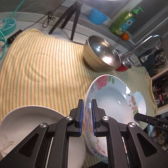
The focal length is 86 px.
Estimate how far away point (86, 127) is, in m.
0.10
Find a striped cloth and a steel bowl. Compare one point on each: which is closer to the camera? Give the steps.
Striped cloth: at (36, 65), depth ~ 18.8 cm
Steel bowl: at (101, 54), depth ~ 31.5 cm
Depths: 18.8 < 31.5
Closer to the camera: striped cloth
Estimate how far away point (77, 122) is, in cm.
7.5
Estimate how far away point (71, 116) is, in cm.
8.4
